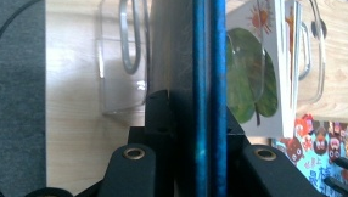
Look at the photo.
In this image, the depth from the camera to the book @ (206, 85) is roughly 7.0 centimetres.
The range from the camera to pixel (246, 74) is 33.7 centimetres.
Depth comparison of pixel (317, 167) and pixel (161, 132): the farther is pixel (317, 167).
